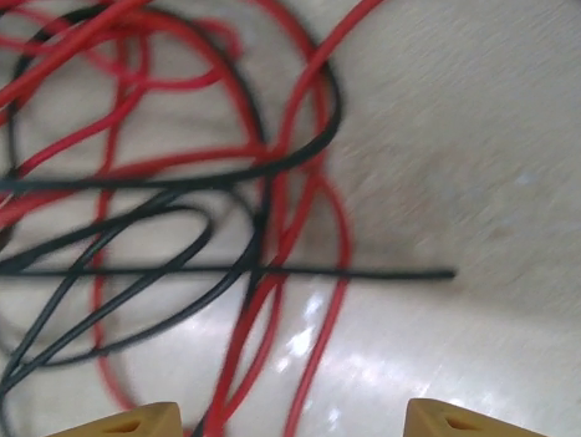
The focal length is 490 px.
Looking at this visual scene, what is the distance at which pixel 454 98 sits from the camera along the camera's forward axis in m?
0.123

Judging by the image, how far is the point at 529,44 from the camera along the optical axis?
11.7 cm

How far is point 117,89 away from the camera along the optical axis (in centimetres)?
14.5

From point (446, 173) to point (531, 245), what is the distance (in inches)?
1.11

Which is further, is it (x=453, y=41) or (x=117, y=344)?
(x=117, y=344)

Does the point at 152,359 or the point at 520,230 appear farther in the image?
the point at 152,359

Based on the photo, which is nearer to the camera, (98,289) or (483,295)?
(483,295)

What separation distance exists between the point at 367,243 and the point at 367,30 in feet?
0.179

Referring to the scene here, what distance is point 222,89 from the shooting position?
0.452 feet

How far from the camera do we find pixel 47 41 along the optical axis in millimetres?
147

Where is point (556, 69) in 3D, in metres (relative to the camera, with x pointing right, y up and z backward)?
(0.062, 0.035, -0.116)

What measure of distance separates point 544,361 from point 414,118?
0.237ft

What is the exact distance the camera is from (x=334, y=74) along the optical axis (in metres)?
0.127

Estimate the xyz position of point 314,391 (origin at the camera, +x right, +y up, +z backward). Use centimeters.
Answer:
(0.7, -5.2, -14.5)

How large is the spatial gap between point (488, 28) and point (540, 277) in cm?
6.3

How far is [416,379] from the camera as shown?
136 millimetres

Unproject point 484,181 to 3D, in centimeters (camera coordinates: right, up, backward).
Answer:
(4.9, 0.9, -12.4)

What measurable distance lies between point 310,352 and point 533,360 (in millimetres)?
61

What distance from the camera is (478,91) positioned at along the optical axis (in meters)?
0.121

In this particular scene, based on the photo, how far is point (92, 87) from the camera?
148mm
